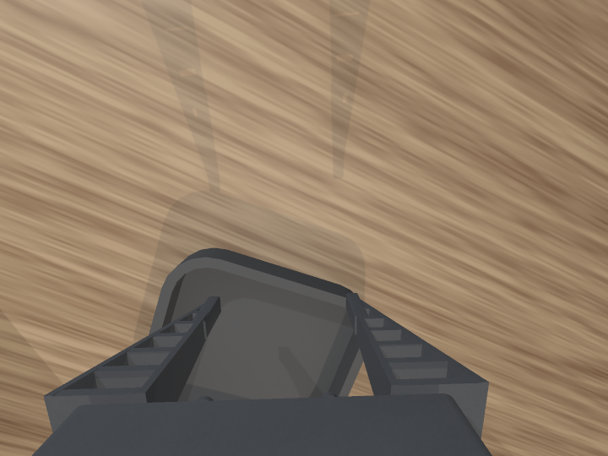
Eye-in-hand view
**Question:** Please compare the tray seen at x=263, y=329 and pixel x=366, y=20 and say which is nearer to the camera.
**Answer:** pixel x=366, y=20

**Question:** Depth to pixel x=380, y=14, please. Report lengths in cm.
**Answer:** 16.2 cm

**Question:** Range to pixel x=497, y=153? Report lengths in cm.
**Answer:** 18.3 cm

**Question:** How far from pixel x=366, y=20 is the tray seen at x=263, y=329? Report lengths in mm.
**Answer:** 209 mm

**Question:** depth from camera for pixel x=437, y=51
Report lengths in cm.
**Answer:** 16.8 cm

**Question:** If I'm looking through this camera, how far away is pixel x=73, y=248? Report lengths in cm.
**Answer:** 17.7 cm

